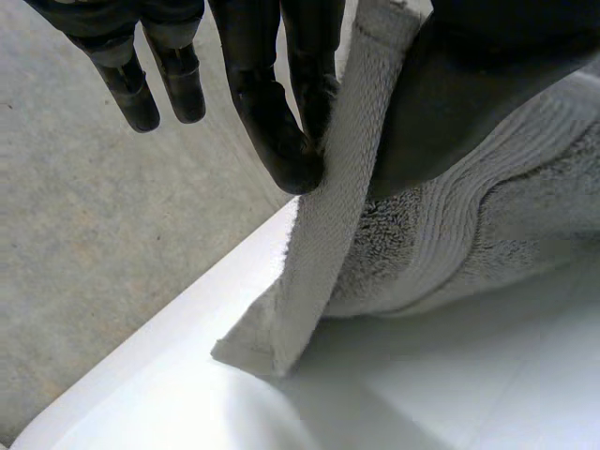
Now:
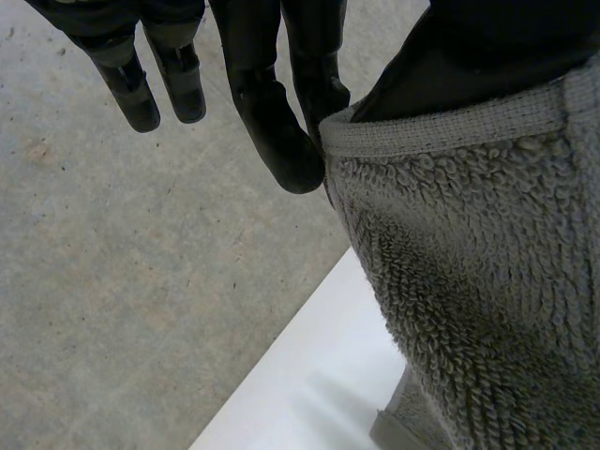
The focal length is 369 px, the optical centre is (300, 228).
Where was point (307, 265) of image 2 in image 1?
[225, 231]
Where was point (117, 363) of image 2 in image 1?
[43, 287]
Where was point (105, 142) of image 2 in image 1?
[56, 90]
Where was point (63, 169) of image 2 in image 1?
[10, 107]
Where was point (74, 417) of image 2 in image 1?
out of view
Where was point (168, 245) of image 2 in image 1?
[103, 194]
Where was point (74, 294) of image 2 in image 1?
[9, 223]
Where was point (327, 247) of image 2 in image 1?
[245, 219]
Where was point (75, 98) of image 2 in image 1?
[29, 41]
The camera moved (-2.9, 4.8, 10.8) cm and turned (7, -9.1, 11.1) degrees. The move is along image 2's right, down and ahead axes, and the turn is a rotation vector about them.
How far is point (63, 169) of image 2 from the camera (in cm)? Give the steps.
In image 1: (10, 107)
Lens distortion: small
Without the rotation = (10, 107) rotated by (-7, 9.1, -11.1) degrees = (89, 210)
Shift in y = 210 - 169 = 41 px
Pixels from centre = 210 - 228 = -18 px
Depth = (focal length × move down - pixels from centre × move ahead) / shift = (369 × 4.8 - (-18) × 10.8) / 41 = (1771.2 - (-194.4)) / 41 = 1965.6 / 41 = 47.9 cm
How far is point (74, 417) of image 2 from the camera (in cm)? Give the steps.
In image 1: out of view, so can't triangulate
Depth by eye ≈ 45.6 cm
